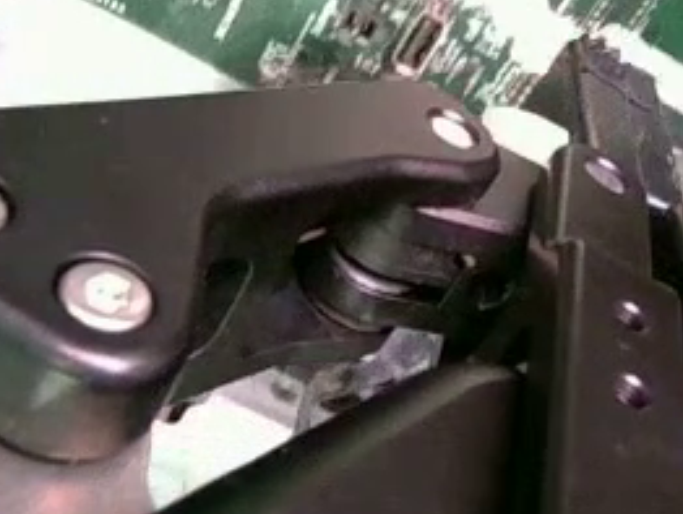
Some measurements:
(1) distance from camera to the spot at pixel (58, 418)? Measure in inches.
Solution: Looks like 2.9 in.
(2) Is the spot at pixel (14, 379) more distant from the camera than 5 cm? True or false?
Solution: True.
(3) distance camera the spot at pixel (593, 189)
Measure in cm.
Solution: It's roughly 12.0 cm from the lens.
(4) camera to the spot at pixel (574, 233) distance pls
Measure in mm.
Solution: About 109 mm from the camera.
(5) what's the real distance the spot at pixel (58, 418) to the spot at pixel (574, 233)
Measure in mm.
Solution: About 57 mm.
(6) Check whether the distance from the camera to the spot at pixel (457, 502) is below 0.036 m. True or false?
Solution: False.
